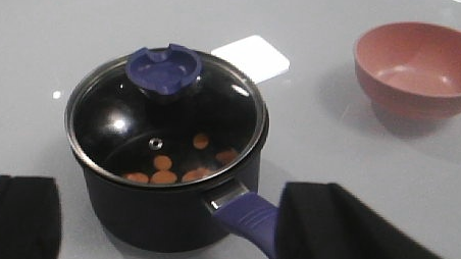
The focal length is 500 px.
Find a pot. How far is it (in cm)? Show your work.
Pixel: (134, 137)
Endpoints: (140, 49), (210, 243)
Size in the image = √((210 − 140)² + (243 − 49)²) = 206 px
Real size ≈ 17.1 cm
Depth = focal length × real size ÷ size in the image = 500 × 17.1 ÷ 206 = 41.5 cm
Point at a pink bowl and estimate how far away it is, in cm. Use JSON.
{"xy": [423, 70], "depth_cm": 55.1}
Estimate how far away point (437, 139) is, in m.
0.50
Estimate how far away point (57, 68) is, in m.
0.65
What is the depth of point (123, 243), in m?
0.43
